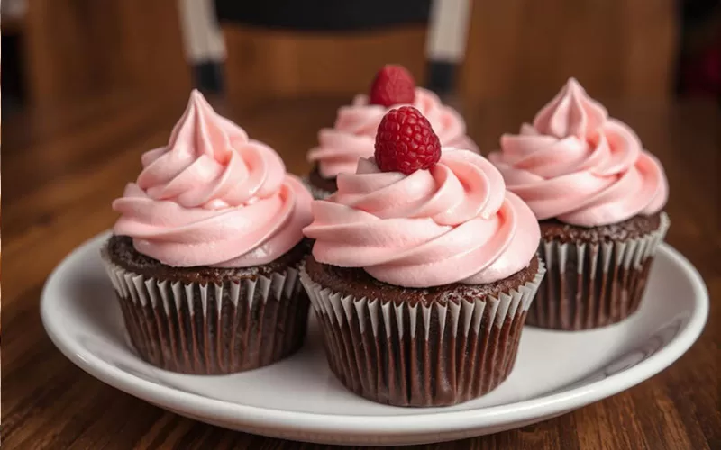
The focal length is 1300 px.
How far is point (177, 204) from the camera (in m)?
0.420
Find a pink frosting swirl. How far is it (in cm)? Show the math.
Location: (426, 223)
Opposite edges: (307, 227), (538, 227)
Size in pixels = 538 - 307 = 231 px
Real size ~ 7.0 cm
Distance = focal length * real size / size in pixels = 1300 * 7.0 / 231 = 39.4 cm
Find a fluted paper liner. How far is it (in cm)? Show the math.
Location: (421, 343)
Opposite edges: (323, 341), (516, 343)
Size in pixels = sqrt((516 - 323)**2 + (343 - 341)**2) = 193 px
Real size ~ 6.0 cm
Distance = focal length * real size / size in pixels = 1300 * 6.0 / 193 = 40.4 cm
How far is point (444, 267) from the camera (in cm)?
38.7
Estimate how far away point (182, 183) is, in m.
0.418
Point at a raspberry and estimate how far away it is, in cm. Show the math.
Location: (406, 141)
Opposite edges: (394, 110), (416, 169)
Size in pixels = sqrt((416 - 394)**2 + (169 - 110)**2) = 63 px
Real size ~ 1.9 cm
Distance = focal length * real size / size in pixels = 1300 * 1.9 / 63 = 39.2 cm
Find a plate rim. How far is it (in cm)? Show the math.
Location: (378, 424)
Opposite edges: (71, 361), (693, 343)
Size in pixels = sqrt((693 - 71)**2 + (361 - 343)**2) = 622 px
Real size ~ 17.6 cm
Distance = focal length * real size / size in pixels = 1300 * 17.6 / 622 = 36.8 cm
